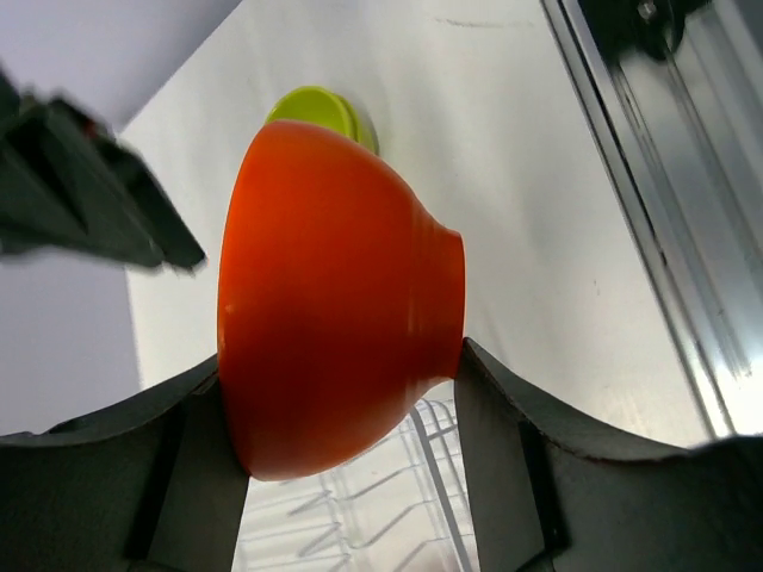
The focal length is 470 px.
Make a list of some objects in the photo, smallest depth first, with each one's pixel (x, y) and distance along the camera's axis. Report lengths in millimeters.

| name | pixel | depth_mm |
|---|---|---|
| white wire dish rack | [402, 504] | 435 |
| yellow-green cup | [317, 105] | 438 |

